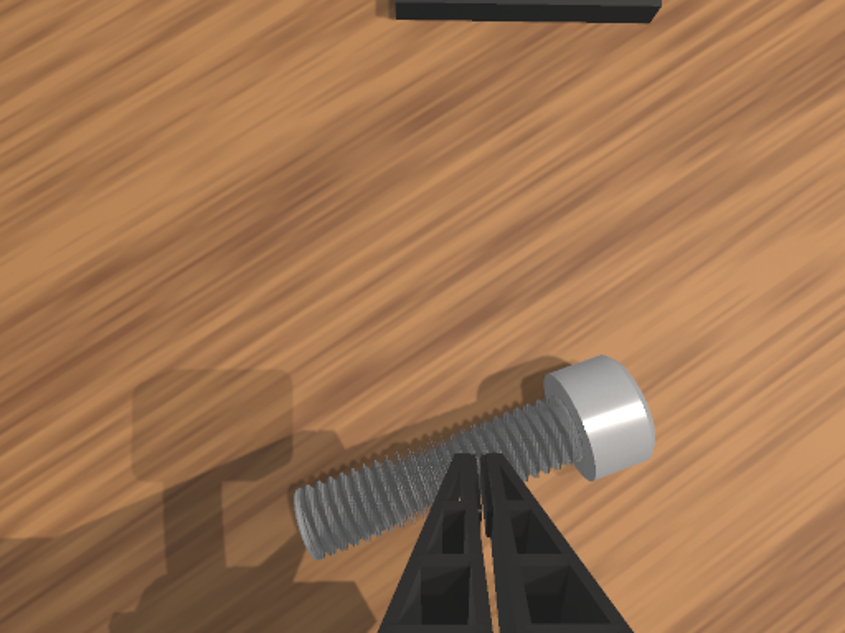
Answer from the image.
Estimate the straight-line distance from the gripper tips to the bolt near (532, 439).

1.4 inches

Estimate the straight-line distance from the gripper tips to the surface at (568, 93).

5.0 inches

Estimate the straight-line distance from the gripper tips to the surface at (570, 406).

1.6 inches

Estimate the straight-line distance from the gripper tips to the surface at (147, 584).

4.3 inches

